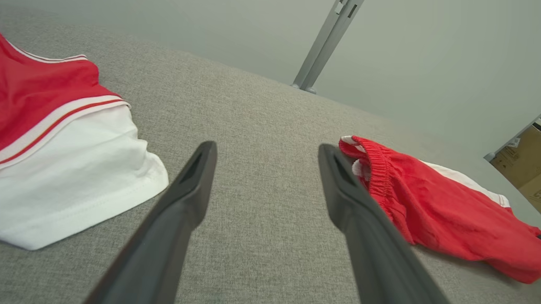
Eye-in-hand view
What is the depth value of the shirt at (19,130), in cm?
Estimated at 15.9 cm.

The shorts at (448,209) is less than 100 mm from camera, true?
no

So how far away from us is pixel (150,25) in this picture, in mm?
The camera is 533 mm from pixel (150,25).

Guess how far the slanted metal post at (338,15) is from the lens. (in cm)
It's about 63.6 cm away.

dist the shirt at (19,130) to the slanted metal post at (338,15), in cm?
Close to 67.5 cm.

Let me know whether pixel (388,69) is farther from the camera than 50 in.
no

